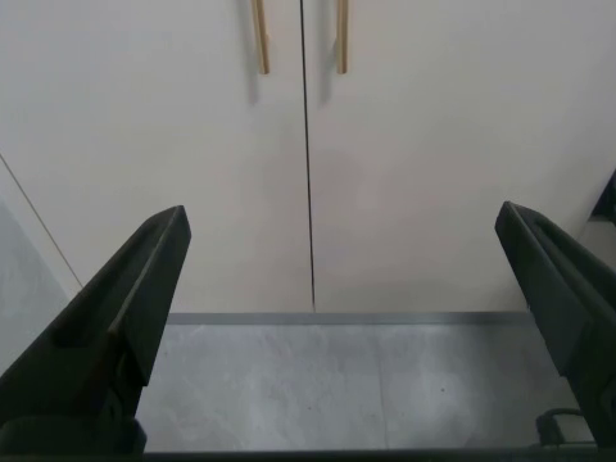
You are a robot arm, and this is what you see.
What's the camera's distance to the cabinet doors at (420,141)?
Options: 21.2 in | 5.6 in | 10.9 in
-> 21.2 in
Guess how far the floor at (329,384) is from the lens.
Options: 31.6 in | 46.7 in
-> 31.6 in
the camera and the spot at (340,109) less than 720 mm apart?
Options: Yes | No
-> Yes
